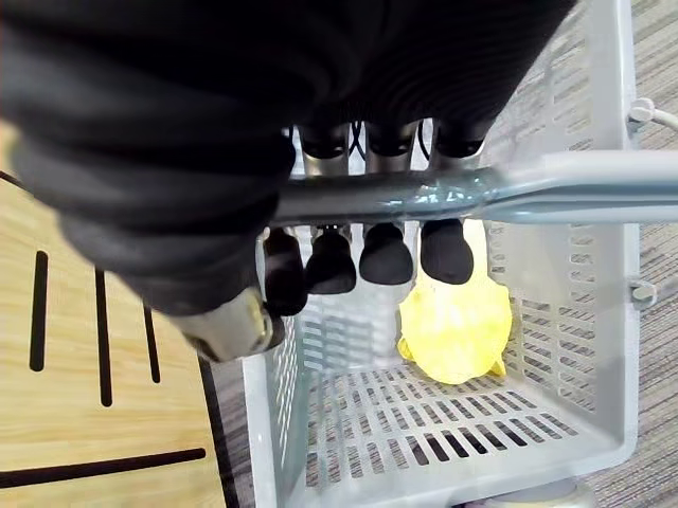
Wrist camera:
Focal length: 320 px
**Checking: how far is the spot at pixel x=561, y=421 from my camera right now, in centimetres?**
26.8 cm

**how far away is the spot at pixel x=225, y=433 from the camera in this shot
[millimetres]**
669 mm

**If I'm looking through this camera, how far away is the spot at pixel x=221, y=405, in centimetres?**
68.2 cm

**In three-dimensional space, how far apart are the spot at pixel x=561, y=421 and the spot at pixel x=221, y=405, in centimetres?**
61.8 cm

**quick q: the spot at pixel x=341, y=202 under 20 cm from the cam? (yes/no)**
yes

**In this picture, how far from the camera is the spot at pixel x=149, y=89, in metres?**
0.039 m

